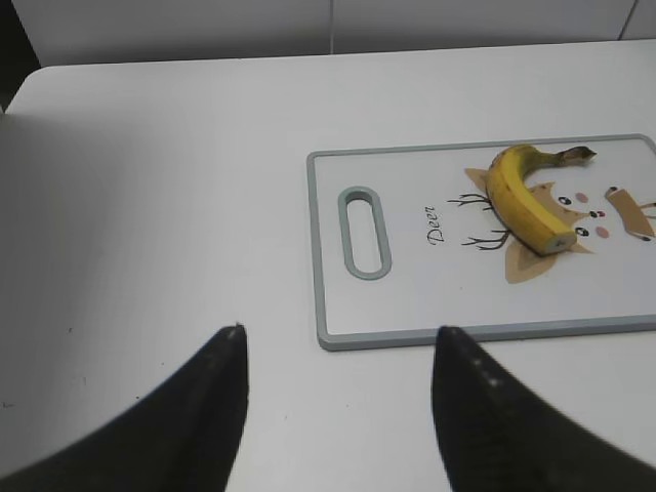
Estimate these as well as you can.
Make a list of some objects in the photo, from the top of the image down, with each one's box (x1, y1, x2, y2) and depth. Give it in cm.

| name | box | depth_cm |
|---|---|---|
| white cutting board | [309, 135, 656, 350] | 42.9 |
| yellow banana | [486, 145, 596, 255] | 42.6 |

